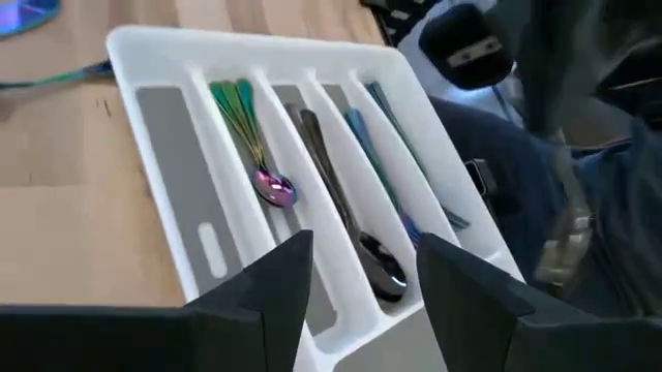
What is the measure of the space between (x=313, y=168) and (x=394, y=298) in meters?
0.127

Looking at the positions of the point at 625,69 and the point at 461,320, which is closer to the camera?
the point at 461,320

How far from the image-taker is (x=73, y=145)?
23.6 centimetres

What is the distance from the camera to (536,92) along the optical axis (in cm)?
16.1

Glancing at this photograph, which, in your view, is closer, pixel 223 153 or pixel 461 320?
pixel 461 320

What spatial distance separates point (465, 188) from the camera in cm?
36.7

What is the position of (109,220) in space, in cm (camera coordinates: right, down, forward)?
(-15.6, 2.2, 23.0)

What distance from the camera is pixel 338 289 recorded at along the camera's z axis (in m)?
0.272

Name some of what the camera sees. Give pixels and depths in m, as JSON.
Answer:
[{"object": "white tray", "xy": [155, 47], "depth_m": 0.256}]

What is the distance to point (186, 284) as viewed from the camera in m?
0.200

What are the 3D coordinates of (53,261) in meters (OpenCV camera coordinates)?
(-0.175, 0.045, 0.206)

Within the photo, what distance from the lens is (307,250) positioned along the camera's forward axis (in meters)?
0.092

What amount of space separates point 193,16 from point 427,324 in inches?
15.26

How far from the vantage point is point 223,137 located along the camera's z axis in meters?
0.263

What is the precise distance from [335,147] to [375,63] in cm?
14.3

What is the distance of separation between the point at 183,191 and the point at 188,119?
6.6 cm

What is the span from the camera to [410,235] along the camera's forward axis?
33.2 centimetres

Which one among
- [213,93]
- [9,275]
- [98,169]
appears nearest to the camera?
[9,275]
